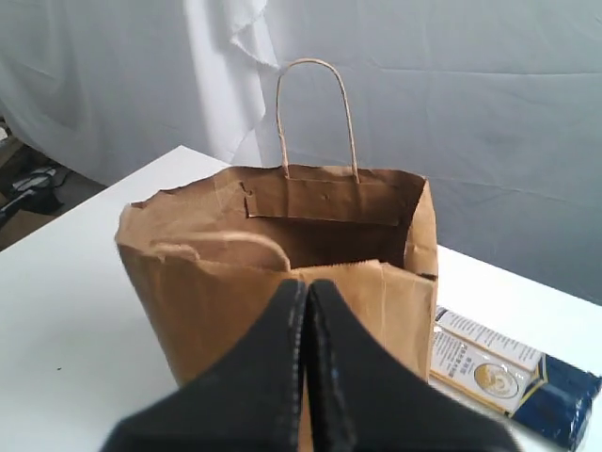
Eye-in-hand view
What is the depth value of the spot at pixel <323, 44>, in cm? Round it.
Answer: 100 centimetres
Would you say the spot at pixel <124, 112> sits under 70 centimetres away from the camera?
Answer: nope
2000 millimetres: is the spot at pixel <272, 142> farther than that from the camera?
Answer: nope
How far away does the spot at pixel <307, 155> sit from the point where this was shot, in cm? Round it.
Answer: 122 centimetres
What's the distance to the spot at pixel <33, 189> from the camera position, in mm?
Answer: 2315 millimetres
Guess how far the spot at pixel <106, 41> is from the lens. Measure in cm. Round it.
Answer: 140 centimetres
